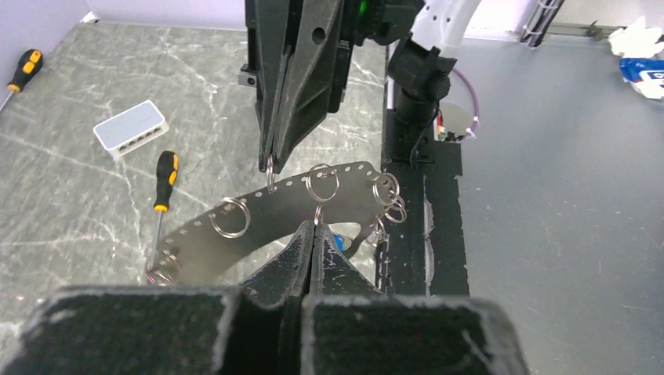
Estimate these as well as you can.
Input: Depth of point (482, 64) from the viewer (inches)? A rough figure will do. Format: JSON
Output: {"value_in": 27}
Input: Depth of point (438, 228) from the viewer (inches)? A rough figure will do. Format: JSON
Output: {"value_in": 19}
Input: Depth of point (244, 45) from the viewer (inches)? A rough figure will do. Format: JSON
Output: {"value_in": 28}
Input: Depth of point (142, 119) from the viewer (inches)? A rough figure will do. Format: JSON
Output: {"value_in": 23}
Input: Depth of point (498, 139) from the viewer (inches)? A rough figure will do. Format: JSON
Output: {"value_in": 22}
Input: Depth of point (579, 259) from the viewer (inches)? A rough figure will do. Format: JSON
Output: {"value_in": 18}
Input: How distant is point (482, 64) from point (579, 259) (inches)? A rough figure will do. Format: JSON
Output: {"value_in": 16}
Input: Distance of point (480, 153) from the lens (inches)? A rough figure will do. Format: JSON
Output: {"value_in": 22}
